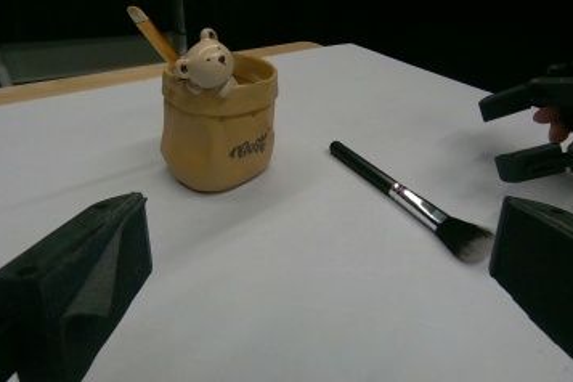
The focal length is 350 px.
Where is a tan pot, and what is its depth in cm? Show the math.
Pixel: (219, 132)
Opposite edges: (165, 120), (272, 123)
Size in pixels = √((272 - 165)² + (123 - 120)²) = 107 px
True size ≈ 7.4 cm
Distance = focal length × true size / size in pixels = 350 × 7.4 / 107 = 24.2 cm
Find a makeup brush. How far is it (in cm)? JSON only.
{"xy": [467, 238], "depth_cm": 22.3}
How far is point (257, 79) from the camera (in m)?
0.266
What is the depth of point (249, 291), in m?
0.190
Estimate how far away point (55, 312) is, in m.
0.057
